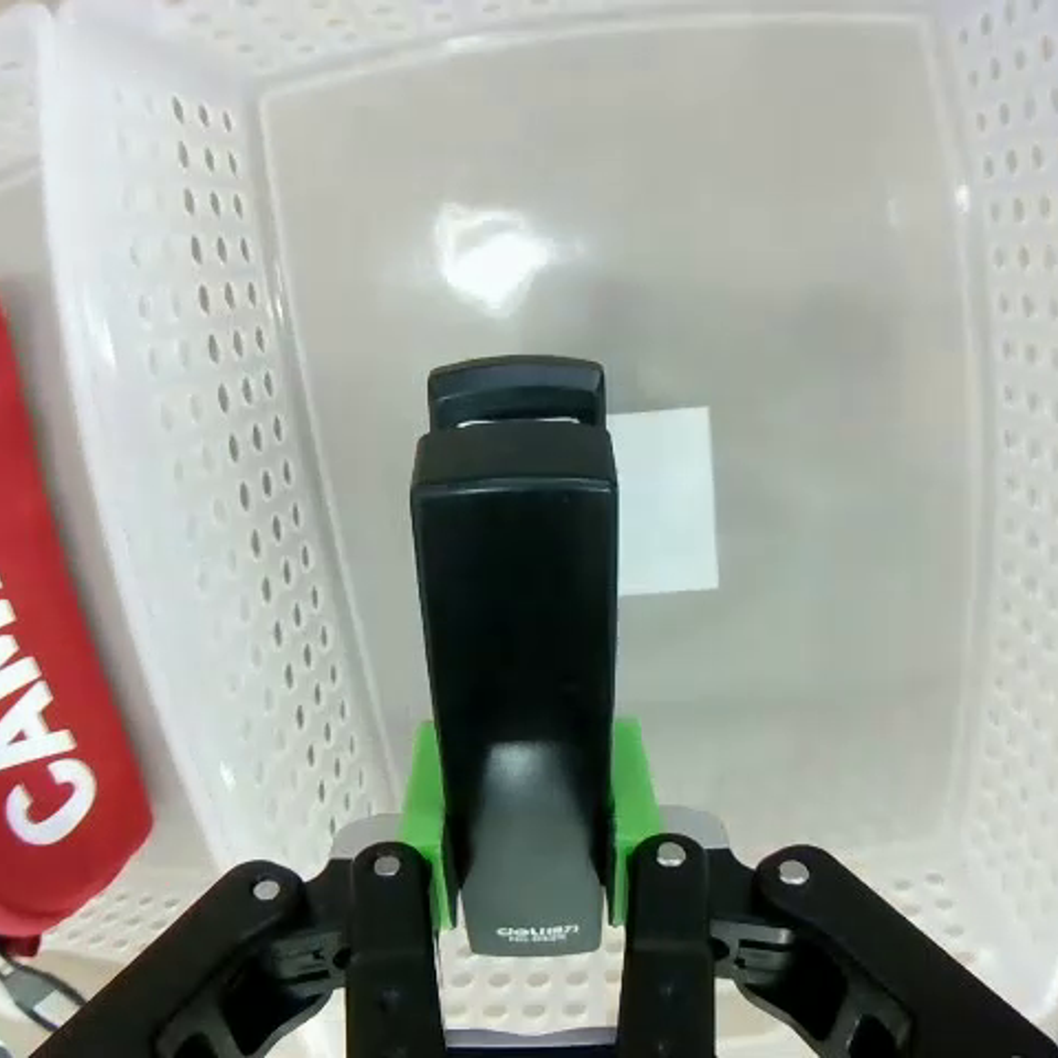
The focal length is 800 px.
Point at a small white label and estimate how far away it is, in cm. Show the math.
Pixel: (662, 446)
Opposite edges: (657, 412), (670, 590)
Apparent span = sqrt((670 - 657)^2 + (590 - 412)^2) = 178 px
True span ≈ 4.9 cm
Depth = focal length * true span / apparent span = 800 * 4.9 / 178 = 22.0 cm
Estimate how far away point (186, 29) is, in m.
0.142
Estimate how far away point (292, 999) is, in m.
0.096
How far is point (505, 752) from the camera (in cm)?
11.4
